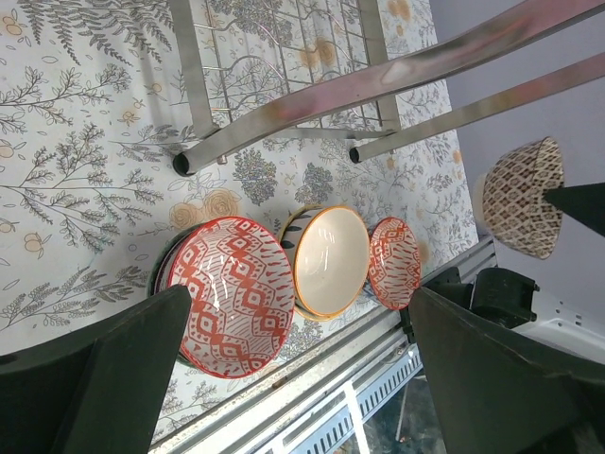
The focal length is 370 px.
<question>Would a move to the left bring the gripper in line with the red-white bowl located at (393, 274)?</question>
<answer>no</answer>
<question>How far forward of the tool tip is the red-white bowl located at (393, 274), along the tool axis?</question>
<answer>~0.206 metres</answer>
